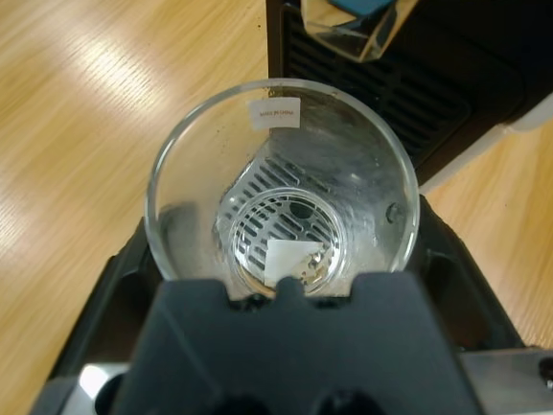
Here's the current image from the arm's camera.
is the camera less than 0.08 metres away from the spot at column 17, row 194 no
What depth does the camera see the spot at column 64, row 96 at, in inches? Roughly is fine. 9 inches, roughly.
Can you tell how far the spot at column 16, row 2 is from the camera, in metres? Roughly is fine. Approximately 0.25 metres.
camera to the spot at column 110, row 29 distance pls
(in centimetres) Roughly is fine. 24 centimetres.
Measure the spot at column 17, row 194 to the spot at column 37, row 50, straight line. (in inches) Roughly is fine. Around 5 inches.
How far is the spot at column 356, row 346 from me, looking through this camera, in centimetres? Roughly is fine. Roughly 4 centimetres from the viewpoint.
